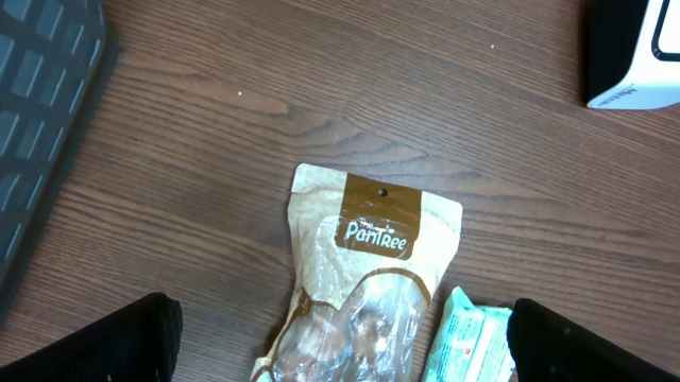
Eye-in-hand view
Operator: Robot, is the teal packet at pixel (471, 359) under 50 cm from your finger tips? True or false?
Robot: true
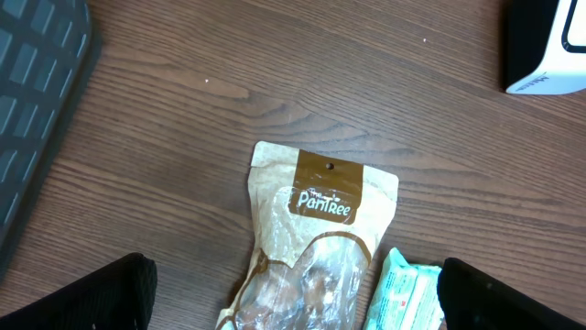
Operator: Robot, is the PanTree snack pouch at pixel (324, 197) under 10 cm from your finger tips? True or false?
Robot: false
